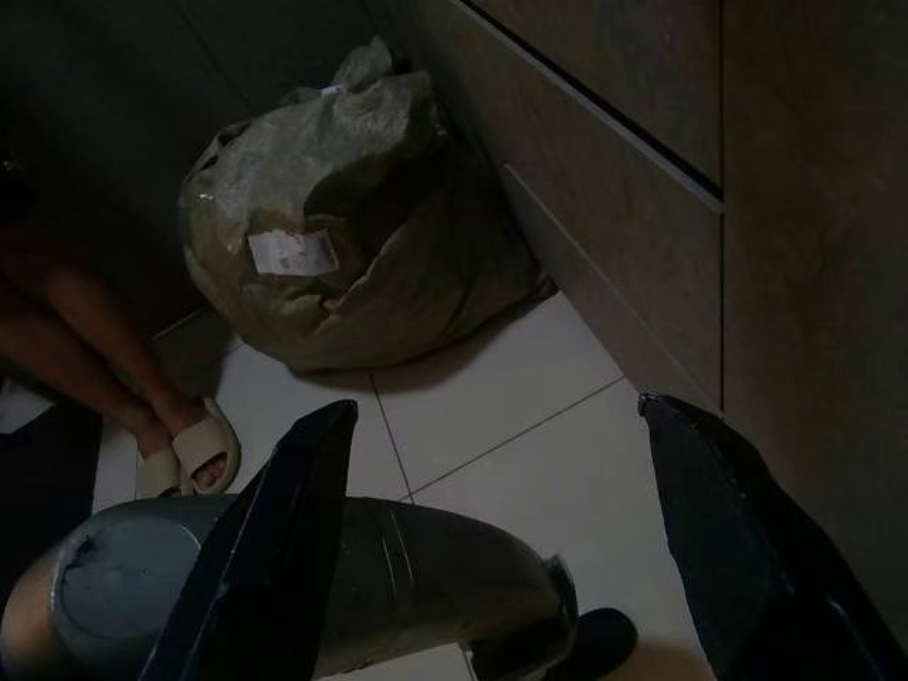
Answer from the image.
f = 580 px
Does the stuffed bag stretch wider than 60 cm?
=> nope
